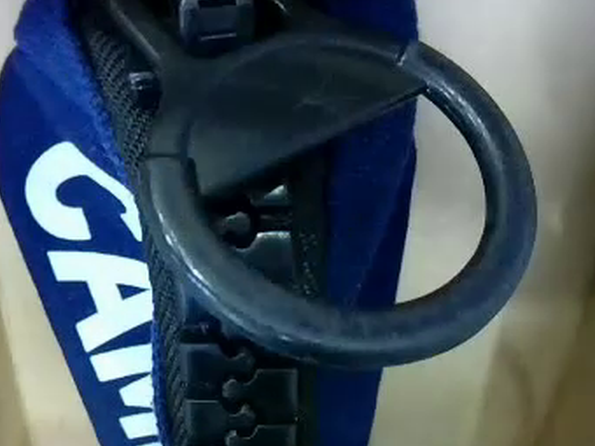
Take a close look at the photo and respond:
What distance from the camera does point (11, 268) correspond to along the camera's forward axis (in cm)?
17.7

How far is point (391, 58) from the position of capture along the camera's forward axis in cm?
8.2

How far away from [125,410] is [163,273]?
2.77 inches

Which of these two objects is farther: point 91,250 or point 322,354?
point 91,250

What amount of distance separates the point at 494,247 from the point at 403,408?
13.2cm

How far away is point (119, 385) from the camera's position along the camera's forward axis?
131 millimetres

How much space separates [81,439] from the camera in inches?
8.08

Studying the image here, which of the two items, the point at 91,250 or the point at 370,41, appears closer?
the point at 370,41

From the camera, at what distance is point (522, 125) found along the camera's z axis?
6.27 inches

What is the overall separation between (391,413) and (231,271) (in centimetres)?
14.6

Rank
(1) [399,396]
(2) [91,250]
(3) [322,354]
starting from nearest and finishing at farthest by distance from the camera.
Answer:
(3) [322,354] → (2) [91,250] → (1) [399,396]

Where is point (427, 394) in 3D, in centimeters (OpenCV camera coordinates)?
(4.3, 5.3, 19.6)

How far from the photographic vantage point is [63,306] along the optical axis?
4.85 inches

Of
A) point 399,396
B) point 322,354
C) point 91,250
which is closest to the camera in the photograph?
point 322,354

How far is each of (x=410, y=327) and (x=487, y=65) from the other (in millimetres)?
101

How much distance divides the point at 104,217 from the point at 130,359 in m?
0.03

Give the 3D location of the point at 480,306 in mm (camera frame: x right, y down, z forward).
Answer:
(23, 10, 76)

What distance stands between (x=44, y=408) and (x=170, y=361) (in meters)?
0.15

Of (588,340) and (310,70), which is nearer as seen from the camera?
(310,70)

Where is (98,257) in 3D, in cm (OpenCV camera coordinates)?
(-3.8, 0.6, 11.7)

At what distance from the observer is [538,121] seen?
15.8 centimetres

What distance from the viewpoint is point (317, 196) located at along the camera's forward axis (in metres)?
0.08

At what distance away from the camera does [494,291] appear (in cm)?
7.7
